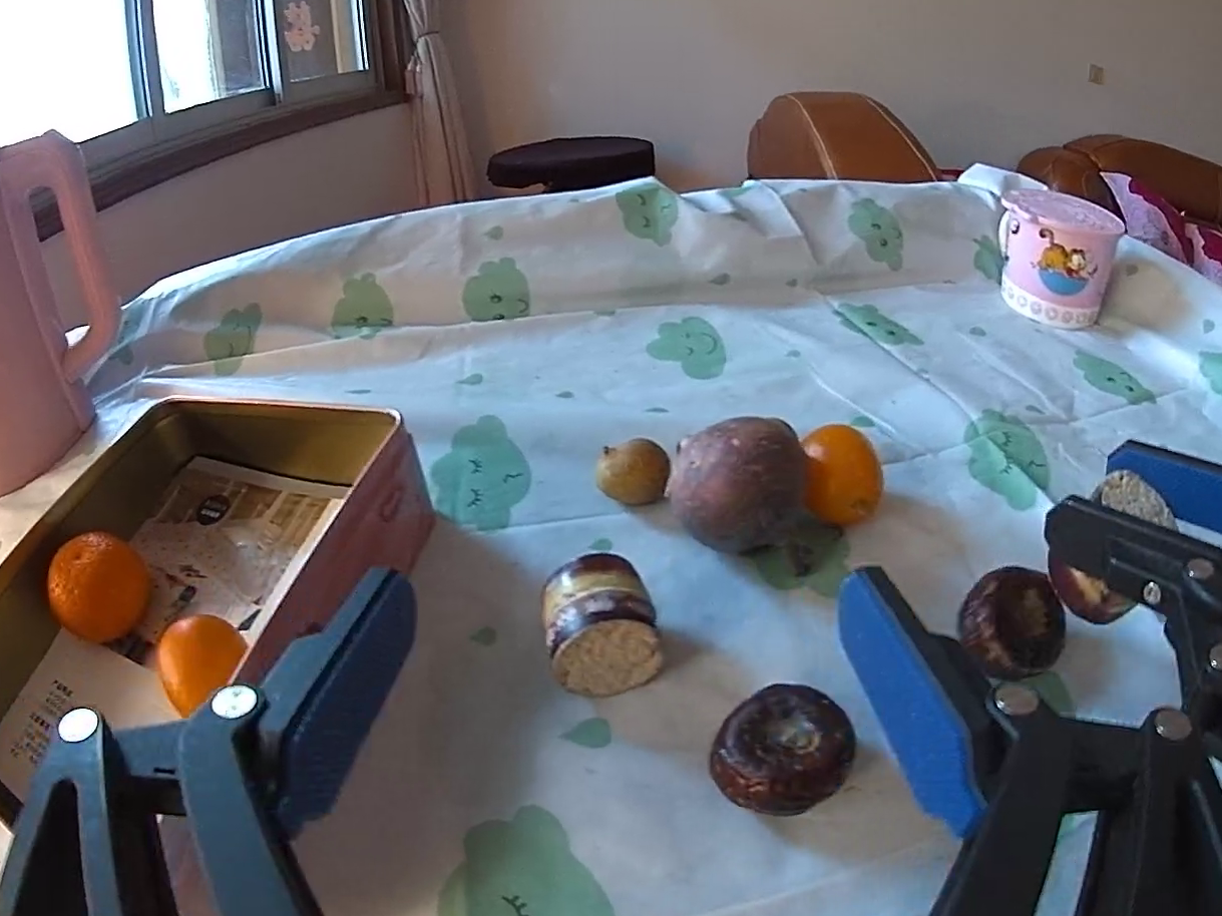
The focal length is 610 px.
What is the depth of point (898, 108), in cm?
210.2
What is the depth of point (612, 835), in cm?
12.7
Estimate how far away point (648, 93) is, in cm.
221.6
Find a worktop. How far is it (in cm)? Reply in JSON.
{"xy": [742, 325], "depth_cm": 36.1}
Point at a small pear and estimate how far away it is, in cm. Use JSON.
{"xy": [633, 471], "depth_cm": 22.7}
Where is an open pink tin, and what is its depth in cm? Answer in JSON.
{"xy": [171, 586], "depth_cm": 19.2}
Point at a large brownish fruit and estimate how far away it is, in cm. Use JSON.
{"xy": [742, 482], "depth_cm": 18.9}
